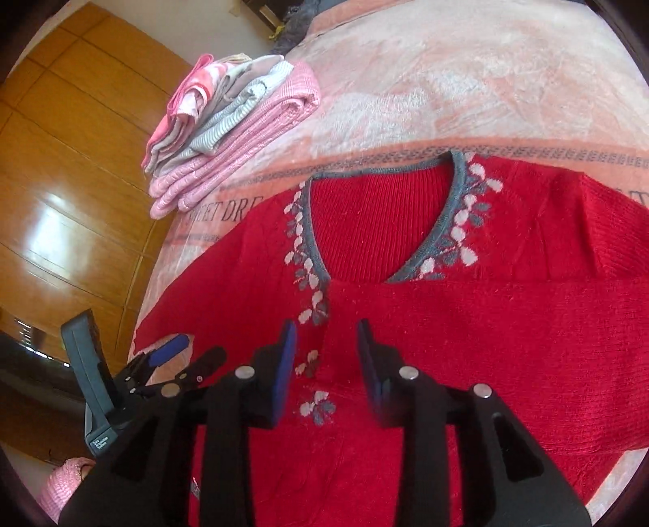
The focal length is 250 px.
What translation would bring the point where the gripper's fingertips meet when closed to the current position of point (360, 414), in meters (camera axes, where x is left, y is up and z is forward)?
(-0.022, -0.062, 0.014)

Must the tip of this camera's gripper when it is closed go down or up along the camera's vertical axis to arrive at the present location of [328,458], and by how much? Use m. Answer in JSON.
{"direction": "down", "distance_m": 0.103}

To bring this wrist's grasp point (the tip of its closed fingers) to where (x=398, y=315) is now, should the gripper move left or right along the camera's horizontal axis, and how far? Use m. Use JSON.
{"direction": "right", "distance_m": 0.045}

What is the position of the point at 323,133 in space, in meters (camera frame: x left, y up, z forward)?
(0.004, 0.186, 0.314)

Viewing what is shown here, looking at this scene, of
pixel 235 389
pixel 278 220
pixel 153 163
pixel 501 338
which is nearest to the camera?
pixel 235 389

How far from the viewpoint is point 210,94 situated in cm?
29.3

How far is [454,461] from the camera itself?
95mm

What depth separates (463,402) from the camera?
67mm

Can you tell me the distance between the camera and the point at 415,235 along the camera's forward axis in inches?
6.85

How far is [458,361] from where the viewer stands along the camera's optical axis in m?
0.123

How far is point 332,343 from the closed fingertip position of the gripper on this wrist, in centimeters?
5.2

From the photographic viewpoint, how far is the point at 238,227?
0.337 meters

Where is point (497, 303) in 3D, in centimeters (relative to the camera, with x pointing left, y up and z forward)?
(-10.2, -2.2, 12.1)

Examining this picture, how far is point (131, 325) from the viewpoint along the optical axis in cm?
128.2

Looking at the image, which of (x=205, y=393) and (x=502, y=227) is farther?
(x=502, y=227)

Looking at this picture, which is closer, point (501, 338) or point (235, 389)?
point (235, 389)

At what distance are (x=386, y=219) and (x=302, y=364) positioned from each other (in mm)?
134

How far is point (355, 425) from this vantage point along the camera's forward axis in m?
0.142

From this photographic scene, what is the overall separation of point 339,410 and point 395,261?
0.374 ft

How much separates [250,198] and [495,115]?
0.343 meters

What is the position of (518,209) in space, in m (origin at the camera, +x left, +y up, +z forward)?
(-0.134, 0.039, 0.131)

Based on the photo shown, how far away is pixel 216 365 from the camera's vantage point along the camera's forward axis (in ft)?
0.585

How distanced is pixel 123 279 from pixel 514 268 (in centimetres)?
184.3

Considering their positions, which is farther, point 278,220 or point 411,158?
point 278,220

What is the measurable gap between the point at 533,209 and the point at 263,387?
0.618 ft

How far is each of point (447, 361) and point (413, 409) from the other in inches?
3.10

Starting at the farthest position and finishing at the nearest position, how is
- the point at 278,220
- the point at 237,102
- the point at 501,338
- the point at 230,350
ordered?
the point at 237,102 → the point at 278,220 → the point at 230,350 → the point at 501,338
